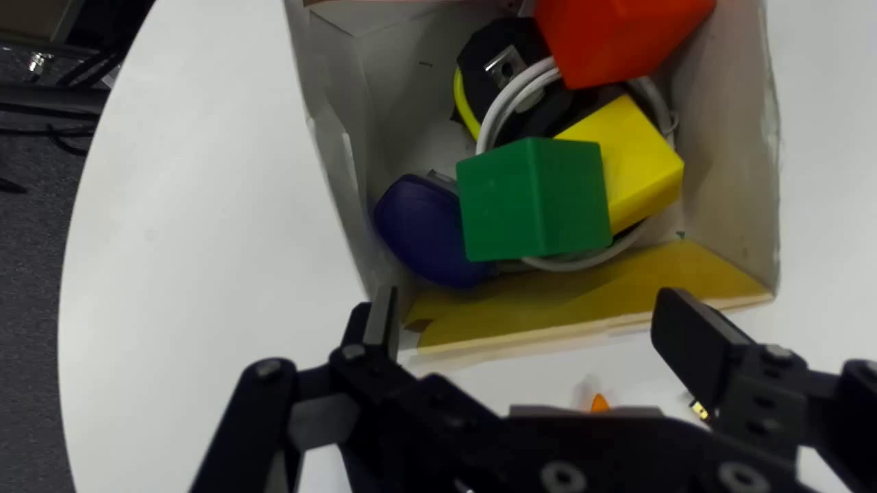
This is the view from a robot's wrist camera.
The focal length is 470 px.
Operator: What's the grasp width for the green block at (531,187)? Measure in inches.
Robot: 2.7 in
Operator: So how far away from us is the green block at (531,187) in this picture? Measure in inches.
Robot: 7.7 in
